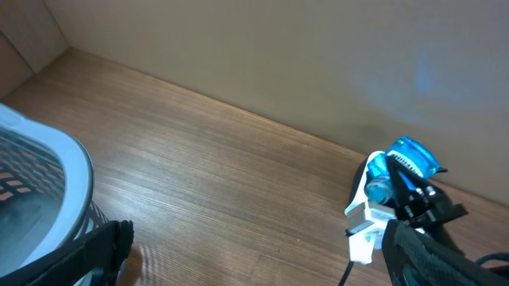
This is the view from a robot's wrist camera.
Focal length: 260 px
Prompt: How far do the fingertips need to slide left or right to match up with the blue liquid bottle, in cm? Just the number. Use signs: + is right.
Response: 23.9

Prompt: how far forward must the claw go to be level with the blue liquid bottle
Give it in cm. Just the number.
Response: 28.0

